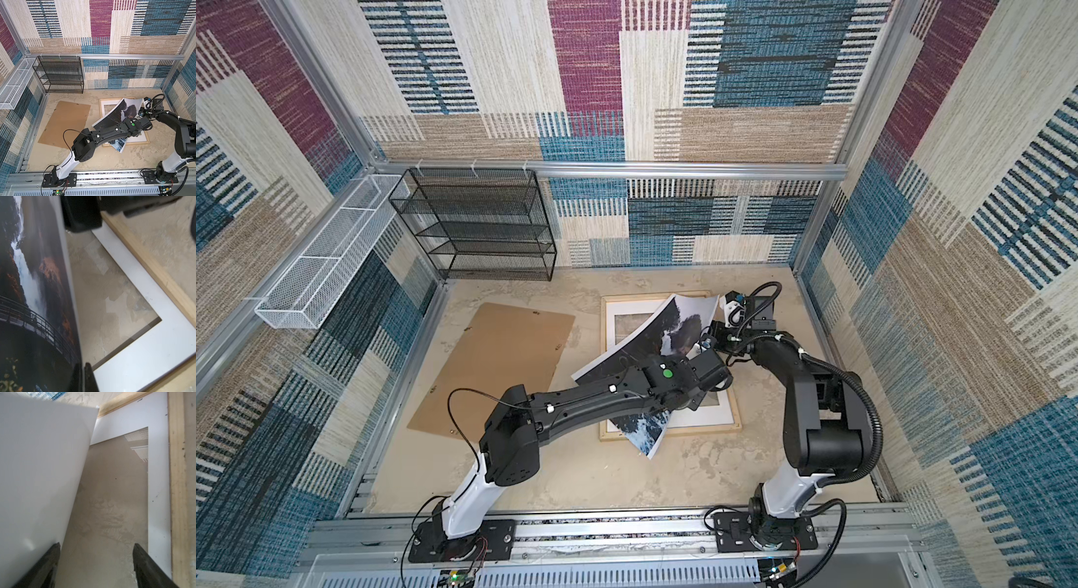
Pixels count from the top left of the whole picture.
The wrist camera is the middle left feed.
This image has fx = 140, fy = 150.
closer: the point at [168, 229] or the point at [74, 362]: The point at [74, 362].
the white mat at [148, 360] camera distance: 7.7 inches.
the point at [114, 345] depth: 8.0 inches.
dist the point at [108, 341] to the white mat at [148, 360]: 2.3 inches.
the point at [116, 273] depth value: 8.6 inches.
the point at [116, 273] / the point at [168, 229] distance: 4.0 inches.
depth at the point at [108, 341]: 8.0 inches.
